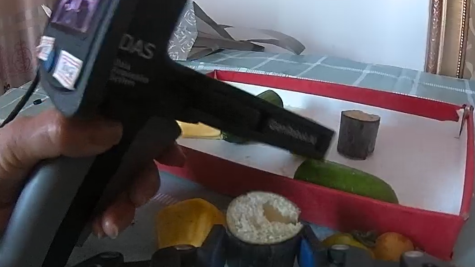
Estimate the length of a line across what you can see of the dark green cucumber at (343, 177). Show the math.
Actual size ~ 6.4 cm
Edges: (298, 166), (394, 191)
Size in the image = sqrt((394 - 298)**2 + (191 - 166)**2) = 99 px
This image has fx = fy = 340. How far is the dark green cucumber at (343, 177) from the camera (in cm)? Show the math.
Depth = focal length * actual size / size in the image = 340 * 6.4 / 99 = 22.0 cm
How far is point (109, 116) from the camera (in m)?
0.138
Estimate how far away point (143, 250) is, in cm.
20.0
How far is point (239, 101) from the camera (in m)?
0.150
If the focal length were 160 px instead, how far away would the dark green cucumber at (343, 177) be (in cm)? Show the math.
Depth = focal length * actual size / size in the image = 160 * 6.4 / 99 = 10.3 cm
